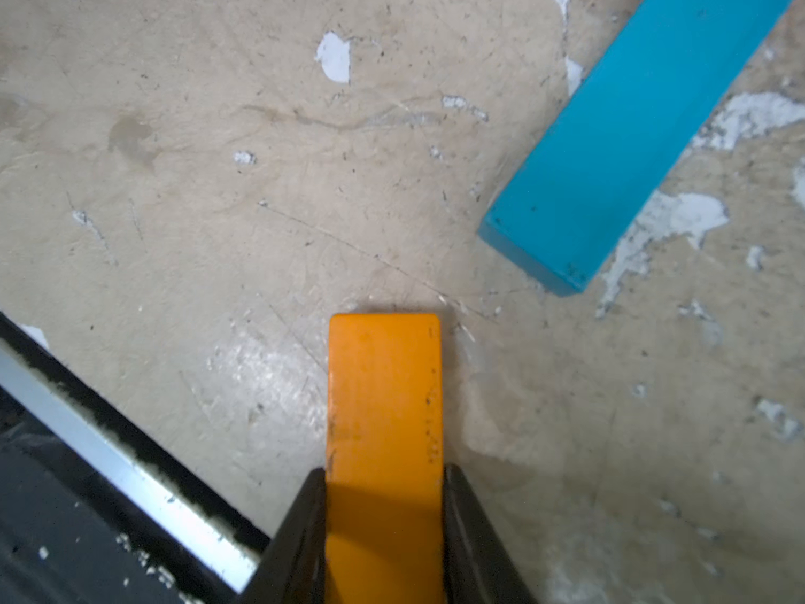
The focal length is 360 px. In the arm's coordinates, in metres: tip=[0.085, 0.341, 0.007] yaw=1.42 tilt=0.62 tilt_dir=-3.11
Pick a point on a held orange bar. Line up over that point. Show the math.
Held orange bar: pixel (385, 396)
Spot straight below the gripper: (382, 489)
Offset right in the image ≈ 0.002 m
Offset up in the image ≈ 0.023 m
Image right, in the arm's axes = (cos(yaw), sin(yaw)) = (cos(1.42), sin(1.42)) = (0.150, 0.989)
Image up, in the arm's axes = (-sin(yaw), cos(yaw)) = (-0.989, 0.150)
Move = offset right × image right + offset up × image up = 0.002 × (0.150, 0.989) + 0.023 × (-0.989, 0.150) = (-0.022, 0.005) m
Goal = tip + move = (0.085, 0.341) + (-0.022, 0.005) = (0.063, 0.346) m
Distance to move = √((-0.022)² + 0.005²) = 0.023 m
Lined up already (within 0.02 m)? 0.023 ≥ 0.02, so no
